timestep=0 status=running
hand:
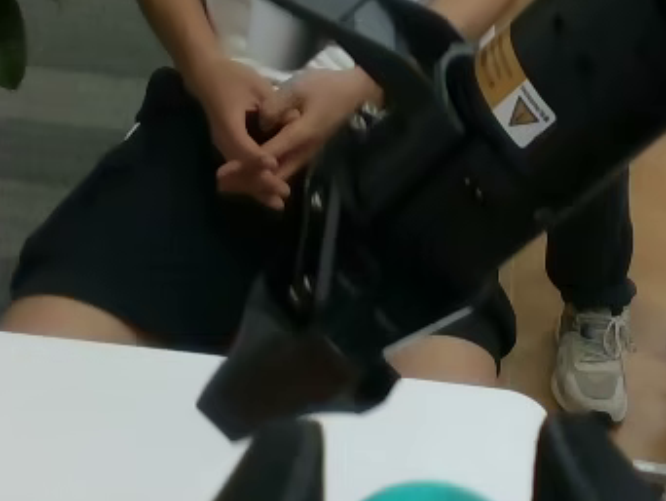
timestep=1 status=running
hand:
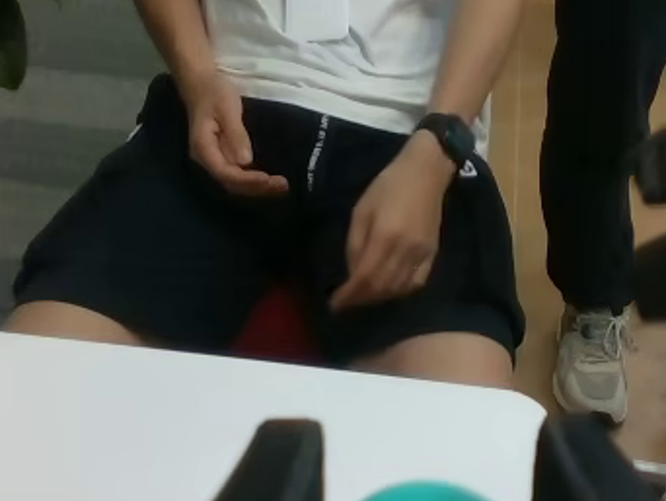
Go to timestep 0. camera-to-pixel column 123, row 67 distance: 6.5 ft.
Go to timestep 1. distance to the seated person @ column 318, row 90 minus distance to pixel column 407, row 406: 1.4 ft.
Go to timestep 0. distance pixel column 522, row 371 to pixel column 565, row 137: 4.5 ft.
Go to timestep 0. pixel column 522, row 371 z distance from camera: 5.5 ft.
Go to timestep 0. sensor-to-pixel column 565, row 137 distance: 1.1 ft.
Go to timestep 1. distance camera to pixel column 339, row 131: 3.4 ft.
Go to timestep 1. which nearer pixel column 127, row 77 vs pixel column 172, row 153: Pixel column 172, row 153.
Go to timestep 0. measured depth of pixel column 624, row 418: 5.2 ft.
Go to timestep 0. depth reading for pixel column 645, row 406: 5.3 ft.
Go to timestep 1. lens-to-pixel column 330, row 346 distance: 3.1 ft.
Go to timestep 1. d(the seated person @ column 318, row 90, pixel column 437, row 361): 1.0 ft.
